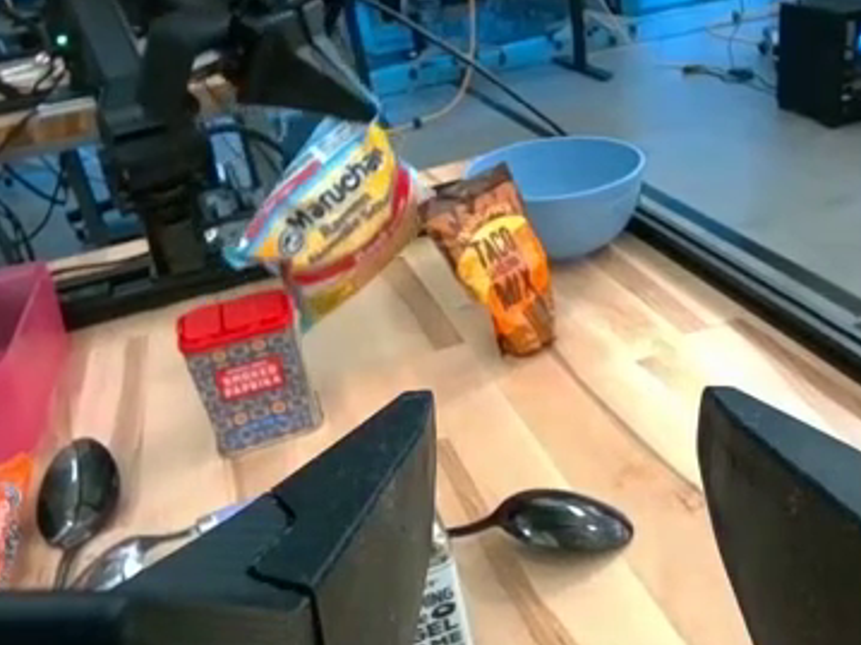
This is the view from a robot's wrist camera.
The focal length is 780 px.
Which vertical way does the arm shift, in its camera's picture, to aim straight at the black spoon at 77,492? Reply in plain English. To point straight at the black spoon at 77,492, the robot's hand shifts in its camera picture down.
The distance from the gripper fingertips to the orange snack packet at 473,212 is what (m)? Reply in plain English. From the fingertips, the distance to the orange snack packet at 473,212 comes to 0.410 meters.
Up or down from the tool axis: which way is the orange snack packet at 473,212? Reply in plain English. For pointing at the orange snack packet at 473,212, the required vertical shift in the gripper's frame is down.
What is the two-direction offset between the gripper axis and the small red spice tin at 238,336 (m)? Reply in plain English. To line the gripper up with the small red spice tin at 238,336 in its own frame, it should move 0.165 meters left and 0.121 meters down.
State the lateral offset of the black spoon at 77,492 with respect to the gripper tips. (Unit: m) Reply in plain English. Lining my fingers up with the black spoon at 77,492 takes a sideways move of 0.247 meters left.
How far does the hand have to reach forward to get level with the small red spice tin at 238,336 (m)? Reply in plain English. The approach depth from the fingertips to the small red spice tin at 238,336 is about 0.312 meters.
